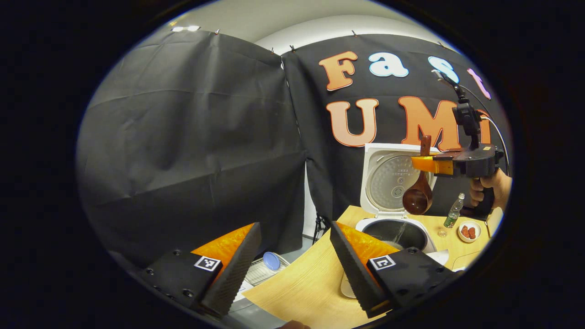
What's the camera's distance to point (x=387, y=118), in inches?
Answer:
Depth: 24.3 inches.
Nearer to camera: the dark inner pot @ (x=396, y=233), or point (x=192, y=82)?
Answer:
The dark inner pot @ (x=396, y=233) is closer.
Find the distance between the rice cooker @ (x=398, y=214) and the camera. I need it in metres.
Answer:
Around 0.365 metres.
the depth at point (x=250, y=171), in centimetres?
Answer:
I'd say 68.1 centimetres.
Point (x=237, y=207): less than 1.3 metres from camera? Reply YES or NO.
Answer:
YES
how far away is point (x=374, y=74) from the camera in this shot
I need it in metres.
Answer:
Looks like 0.587 metres.
